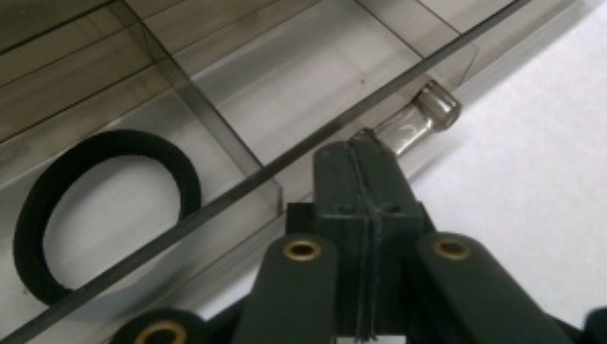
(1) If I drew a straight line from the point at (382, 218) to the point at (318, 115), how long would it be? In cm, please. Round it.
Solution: 7
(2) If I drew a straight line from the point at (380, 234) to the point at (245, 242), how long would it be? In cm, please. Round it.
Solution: 4
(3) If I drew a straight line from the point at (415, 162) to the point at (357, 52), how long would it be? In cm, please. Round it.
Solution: 4
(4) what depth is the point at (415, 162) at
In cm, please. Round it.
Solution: 13
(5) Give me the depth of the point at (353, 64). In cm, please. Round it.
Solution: 15
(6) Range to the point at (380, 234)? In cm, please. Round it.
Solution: 7
